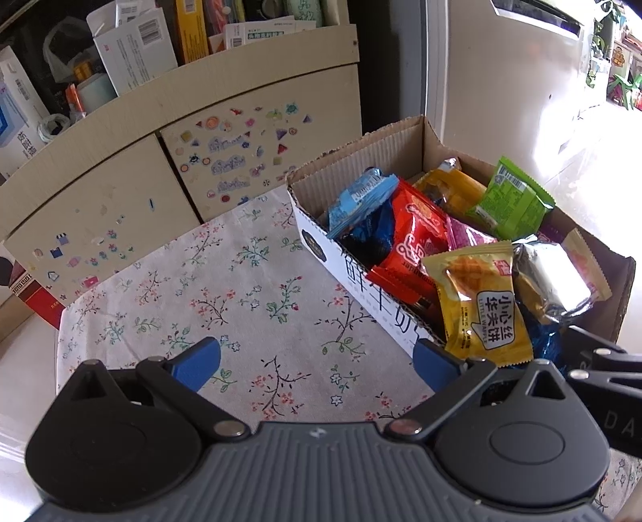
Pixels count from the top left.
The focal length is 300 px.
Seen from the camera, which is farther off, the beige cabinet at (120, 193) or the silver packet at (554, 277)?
the beige cabinet
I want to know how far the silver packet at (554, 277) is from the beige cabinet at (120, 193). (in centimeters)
Roughly 42.9 cm in a straight line.
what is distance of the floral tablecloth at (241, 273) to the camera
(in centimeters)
The depth is 31.7 cm.
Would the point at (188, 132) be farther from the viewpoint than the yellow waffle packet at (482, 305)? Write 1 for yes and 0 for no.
1
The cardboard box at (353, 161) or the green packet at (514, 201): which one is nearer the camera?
The nearer one is the green packet.
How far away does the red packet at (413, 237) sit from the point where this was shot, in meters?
The red packet at (413, 237) sits about 0.194 m away.
